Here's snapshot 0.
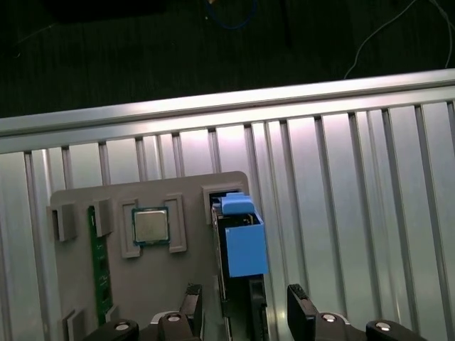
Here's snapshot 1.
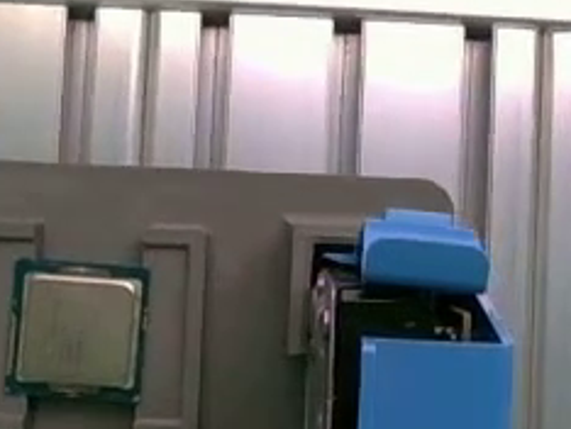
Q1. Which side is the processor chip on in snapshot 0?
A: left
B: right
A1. A: left

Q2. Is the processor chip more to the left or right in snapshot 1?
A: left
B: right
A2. A: left

